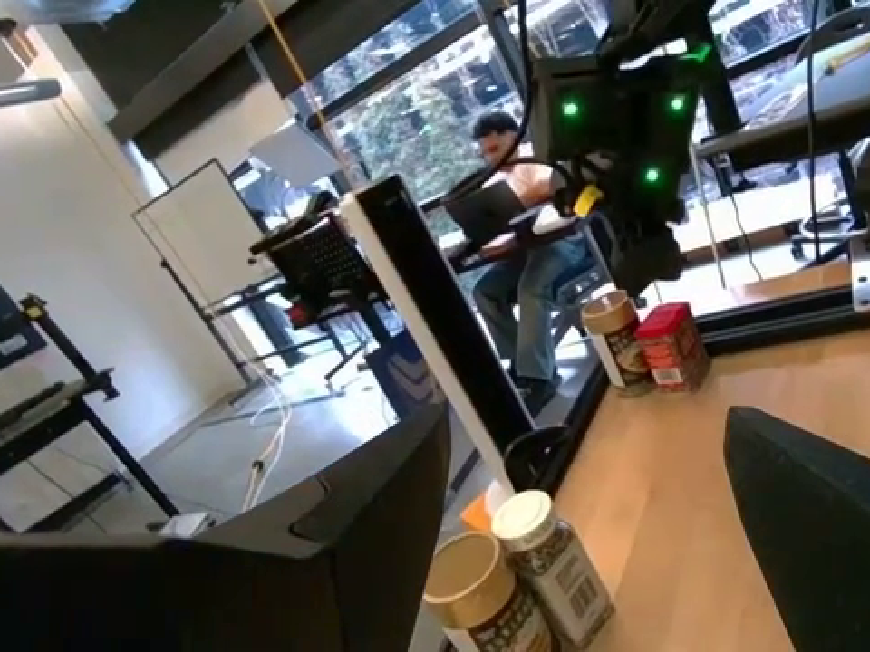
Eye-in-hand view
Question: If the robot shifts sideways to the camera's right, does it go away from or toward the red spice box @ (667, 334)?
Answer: toward

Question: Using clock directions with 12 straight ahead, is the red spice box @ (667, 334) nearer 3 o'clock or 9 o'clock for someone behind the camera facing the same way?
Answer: 3 o'clock

